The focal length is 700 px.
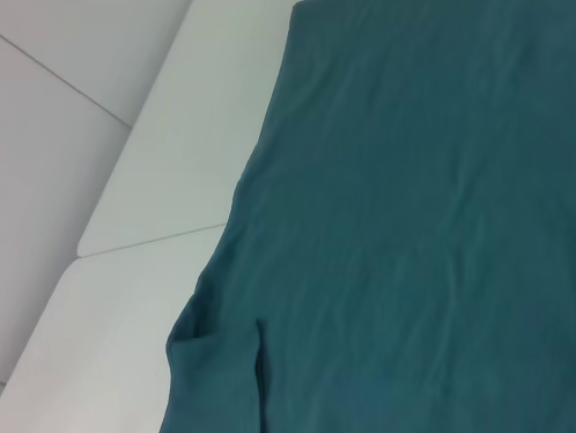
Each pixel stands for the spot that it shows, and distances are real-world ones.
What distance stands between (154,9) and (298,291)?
0.660 meters

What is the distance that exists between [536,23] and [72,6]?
2.218ft

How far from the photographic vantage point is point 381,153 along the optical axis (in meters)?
0.535

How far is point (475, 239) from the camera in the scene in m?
0.422

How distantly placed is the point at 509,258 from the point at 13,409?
23.81 inches

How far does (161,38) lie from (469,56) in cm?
63.2

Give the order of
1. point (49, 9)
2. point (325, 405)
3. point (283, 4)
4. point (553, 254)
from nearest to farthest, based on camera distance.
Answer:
point (553, 254) → point (325, 405) → point (283, 4) → point (49, 9)

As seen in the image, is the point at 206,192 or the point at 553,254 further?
the point at 206,192

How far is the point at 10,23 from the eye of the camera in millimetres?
903

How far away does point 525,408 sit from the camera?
1.128 feet

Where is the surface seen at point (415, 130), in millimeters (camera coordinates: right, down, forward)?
(95, -64, 520)

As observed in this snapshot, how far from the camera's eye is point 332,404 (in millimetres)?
438

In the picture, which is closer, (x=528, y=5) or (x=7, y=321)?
(x=528, y=5)

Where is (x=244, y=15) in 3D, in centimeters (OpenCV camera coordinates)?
(-5.5, -25.5, 89.3)

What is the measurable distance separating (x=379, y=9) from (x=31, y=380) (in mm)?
541

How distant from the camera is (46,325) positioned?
0.840 meters

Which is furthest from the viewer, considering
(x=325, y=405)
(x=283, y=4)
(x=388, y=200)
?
(x=283, y=4)

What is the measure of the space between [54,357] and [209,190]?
25.7 cm

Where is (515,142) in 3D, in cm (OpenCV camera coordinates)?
(14.4, -4.6, 43.9)

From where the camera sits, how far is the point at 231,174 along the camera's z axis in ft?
2.294

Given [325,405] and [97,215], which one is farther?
[97,215]

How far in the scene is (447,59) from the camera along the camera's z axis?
1.759 ft

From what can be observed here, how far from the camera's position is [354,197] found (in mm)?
531
